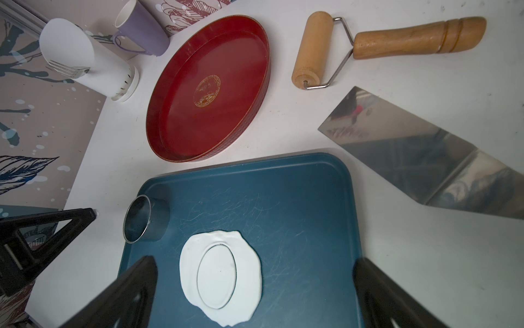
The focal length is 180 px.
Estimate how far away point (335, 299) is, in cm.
18.0
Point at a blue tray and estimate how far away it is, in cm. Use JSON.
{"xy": [284, 199], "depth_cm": 23.3}
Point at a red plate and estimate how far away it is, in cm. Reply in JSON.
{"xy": [210, 90], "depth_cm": 37.3}
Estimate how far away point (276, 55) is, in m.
0.33
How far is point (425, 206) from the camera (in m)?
0.17
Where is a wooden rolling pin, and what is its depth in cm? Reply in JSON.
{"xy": [453, 35], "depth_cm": 18.6}
